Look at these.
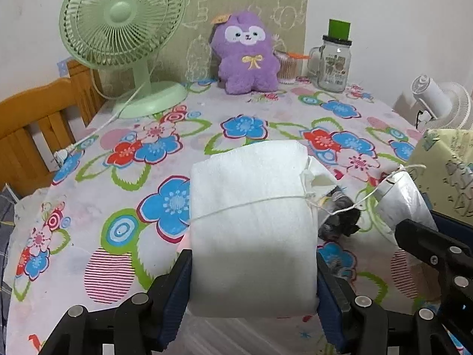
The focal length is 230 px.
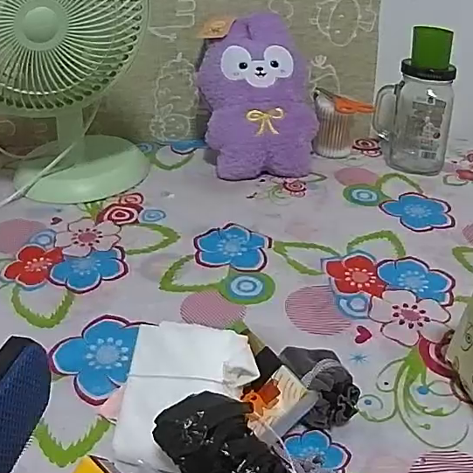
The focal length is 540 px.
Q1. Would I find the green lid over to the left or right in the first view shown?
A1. right

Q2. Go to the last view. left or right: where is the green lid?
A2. right

